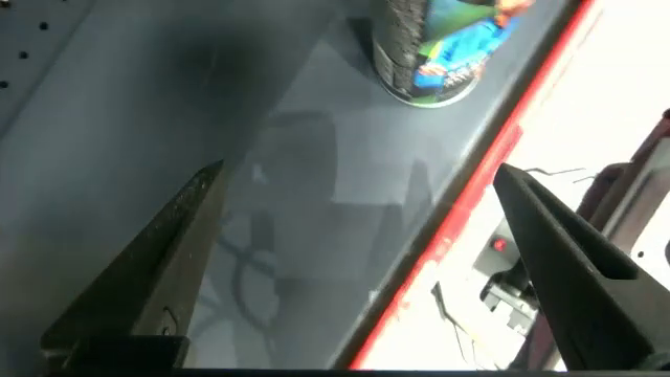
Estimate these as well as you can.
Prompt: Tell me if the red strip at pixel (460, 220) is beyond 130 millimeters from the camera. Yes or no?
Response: yes

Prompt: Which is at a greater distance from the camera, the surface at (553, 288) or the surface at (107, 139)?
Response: the surface at (107, 139)

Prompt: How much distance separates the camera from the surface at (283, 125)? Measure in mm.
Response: 219 millimeters

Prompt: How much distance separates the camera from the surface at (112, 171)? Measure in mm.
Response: 231 millimeters

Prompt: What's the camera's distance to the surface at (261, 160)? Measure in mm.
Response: 218 millimeters

